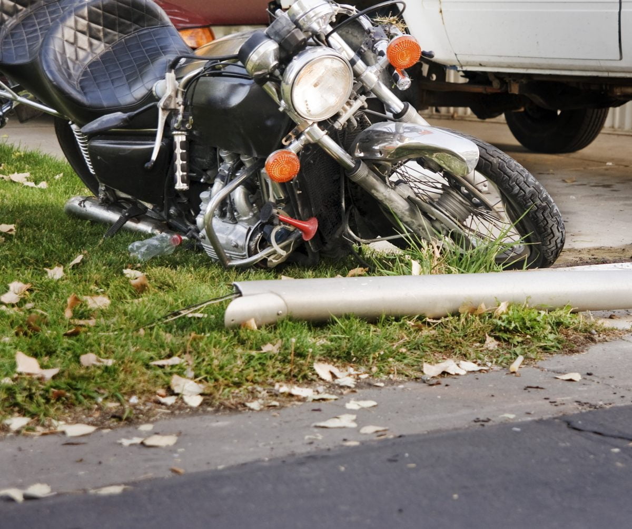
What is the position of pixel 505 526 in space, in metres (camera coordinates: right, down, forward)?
(0.44, 0.61, 2.15)

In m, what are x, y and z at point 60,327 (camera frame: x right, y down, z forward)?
(-0.92, 0.23, 3.33)

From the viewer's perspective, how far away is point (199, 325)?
3.37 metres

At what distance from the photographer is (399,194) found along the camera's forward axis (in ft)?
12.3

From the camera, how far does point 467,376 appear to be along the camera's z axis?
3148 mm

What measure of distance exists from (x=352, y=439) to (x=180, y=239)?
6.98 ft

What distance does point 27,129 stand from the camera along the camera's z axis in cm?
940

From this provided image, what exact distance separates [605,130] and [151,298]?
742cm

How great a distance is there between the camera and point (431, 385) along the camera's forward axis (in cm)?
307

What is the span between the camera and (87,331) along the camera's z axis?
3.34 meters

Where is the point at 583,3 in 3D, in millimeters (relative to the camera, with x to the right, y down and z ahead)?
(1675, -1632, 5805)

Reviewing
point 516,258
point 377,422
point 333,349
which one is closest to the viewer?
point 377,422

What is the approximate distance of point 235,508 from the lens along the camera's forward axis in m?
2.22

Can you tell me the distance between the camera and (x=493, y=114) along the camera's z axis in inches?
314

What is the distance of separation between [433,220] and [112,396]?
160 cm

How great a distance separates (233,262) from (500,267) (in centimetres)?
113

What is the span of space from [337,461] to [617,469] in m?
0.74

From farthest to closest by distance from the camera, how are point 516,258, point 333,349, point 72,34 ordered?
1. point 72,34
2. point 516,258
3. point 333,349

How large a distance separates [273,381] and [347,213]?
1.09 m

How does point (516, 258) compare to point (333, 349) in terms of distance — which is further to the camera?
point (516, 258)

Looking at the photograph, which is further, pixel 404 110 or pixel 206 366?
pixel 404 110

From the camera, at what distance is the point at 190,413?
9.21ft

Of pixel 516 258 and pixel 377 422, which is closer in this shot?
pixel 377 422
